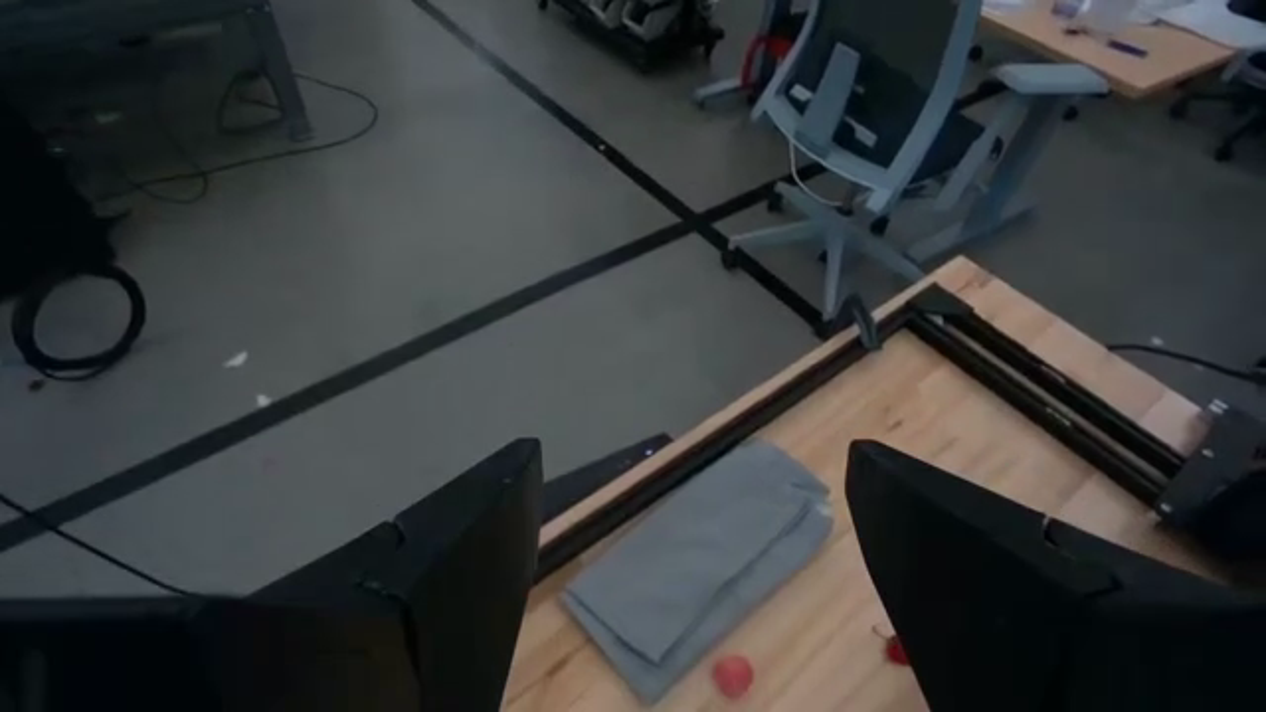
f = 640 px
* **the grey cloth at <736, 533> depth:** 57.7 centimetres
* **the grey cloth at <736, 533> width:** 11.7 centimetres
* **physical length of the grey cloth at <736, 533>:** 24.7 centimetres
